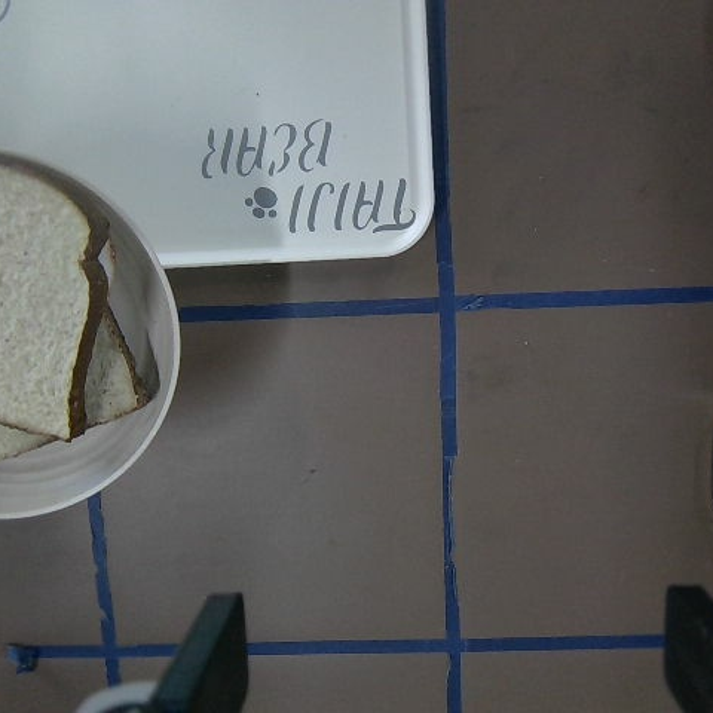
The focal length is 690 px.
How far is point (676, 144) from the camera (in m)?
0.42
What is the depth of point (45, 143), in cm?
43.4
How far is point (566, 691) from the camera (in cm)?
48.2
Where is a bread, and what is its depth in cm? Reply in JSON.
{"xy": [15, 278], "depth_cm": 32.4}
